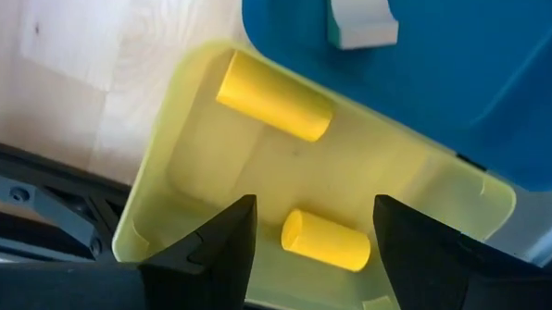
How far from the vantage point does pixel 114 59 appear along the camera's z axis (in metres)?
0.172

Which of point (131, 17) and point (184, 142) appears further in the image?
point (184, 142)

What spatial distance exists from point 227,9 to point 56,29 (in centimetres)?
9.3

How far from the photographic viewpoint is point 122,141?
7.66 inches

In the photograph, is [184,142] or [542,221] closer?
[184,142]

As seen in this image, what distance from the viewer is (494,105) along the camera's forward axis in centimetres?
20.1

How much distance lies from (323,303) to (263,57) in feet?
0.542

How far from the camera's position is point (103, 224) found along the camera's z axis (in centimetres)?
17.4

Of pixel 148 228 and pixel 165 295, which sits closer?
pixel 165 295

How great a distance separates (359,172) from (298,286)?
0.299 feet

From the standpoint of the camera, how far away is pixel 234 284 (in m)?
0.075

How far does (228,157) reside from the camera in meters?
0.204

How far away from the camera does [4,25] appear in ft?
0.526

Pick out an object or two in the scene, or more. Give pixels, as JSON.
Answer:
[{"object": "yellow tray", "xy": [166, 173]}]

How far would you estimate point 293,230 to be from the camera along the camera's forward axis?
0.214m

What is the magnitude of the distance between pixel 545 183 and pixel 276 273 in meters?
0.164

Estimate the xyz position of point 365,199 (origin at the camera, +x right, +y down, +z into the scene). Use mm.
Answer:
(70, 35, 232)

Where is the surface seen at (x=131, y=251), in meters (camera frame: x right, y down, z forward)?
(-0.075, 0.050, 0.157)
